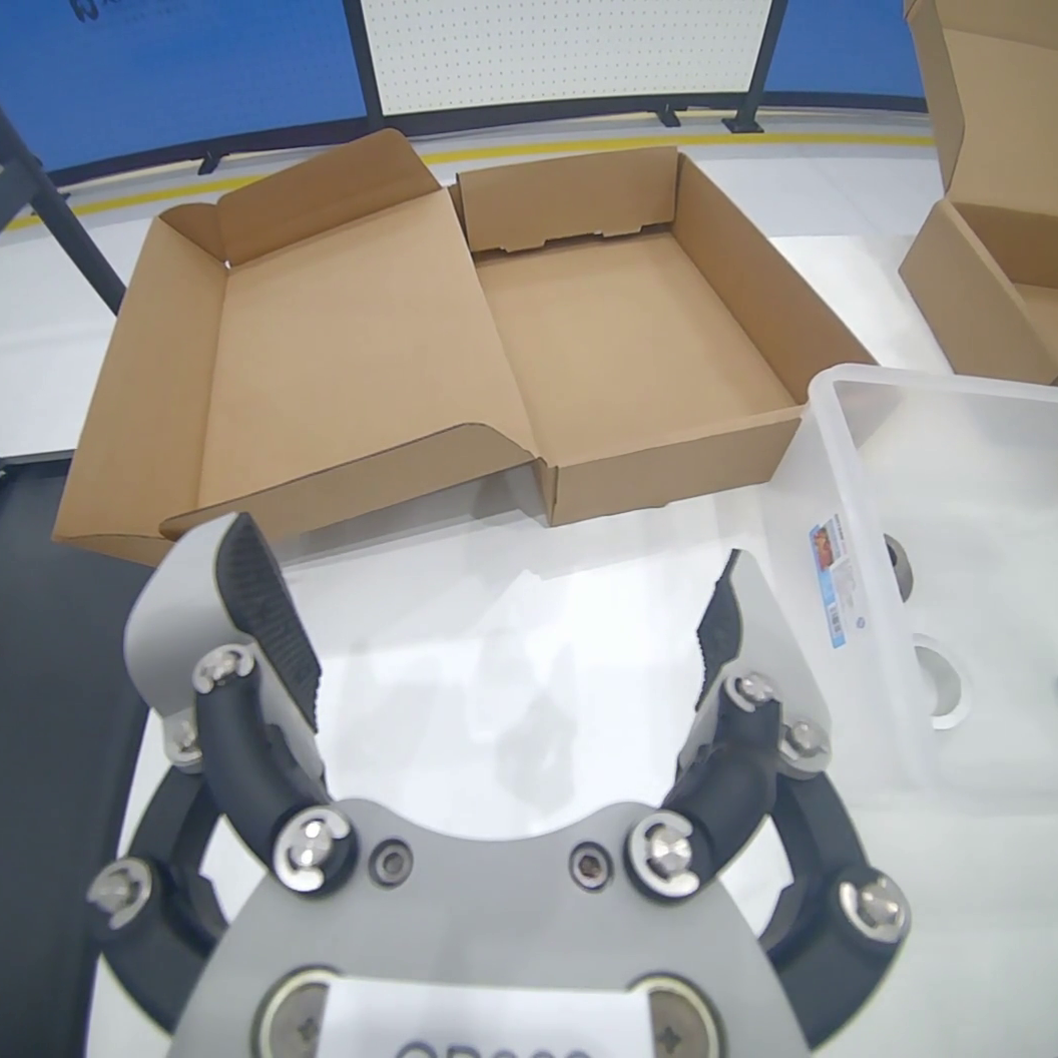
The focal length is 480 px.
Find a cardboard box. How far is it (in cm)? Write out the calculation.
Location: (340, 340)
Edge pixels: (104, 362), (814, 293)
Size in the image = √((814 − 104)² + (362 − 293)²) = 713 px
Actual size ≈ 43.9 cm
Distance from the camera = focal length × actual size ÷ size in the image = 480 × 43.9 ÷ 713 = 29.6 cm
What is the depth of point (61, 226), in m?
0.344
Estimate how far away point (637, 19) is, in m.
1.249
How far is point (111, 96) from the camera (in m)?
1.233
